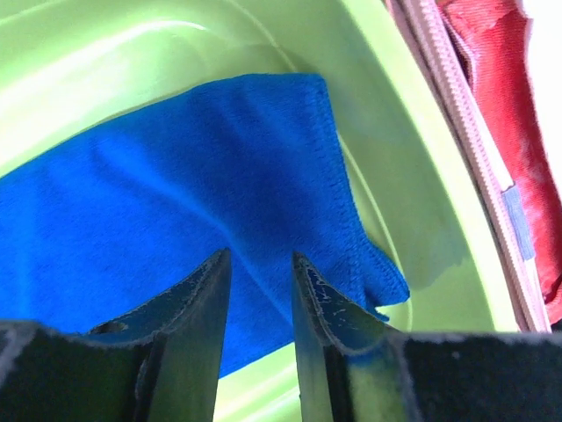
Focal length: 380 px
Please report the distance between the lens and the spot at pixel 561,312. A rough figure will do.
20 centimeters
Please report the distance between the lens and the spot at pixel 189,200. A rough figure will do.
17 centimeters
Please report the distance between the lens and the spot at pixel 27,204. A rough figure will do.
16 centimeters
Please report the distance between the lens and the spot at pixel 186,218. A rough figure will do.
18 centimeters
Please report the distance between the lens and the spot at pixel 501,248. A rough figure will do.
13 centimeters
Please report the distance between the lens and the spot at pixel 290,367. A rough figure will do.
23 centimeters
